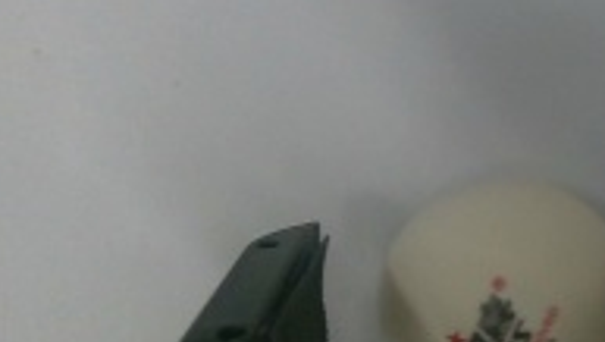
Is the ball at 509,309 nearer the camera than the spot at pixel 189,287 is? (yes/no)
yes
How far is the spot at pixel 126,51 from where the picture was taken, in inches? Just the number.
5
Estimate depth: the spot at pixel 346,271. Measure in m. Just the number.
0.13
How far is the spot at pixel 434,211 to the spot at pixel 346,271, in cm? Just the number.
4
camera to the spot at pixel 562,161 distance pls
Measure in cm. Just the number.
12
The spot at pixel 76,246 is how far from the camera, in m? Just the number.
0.13
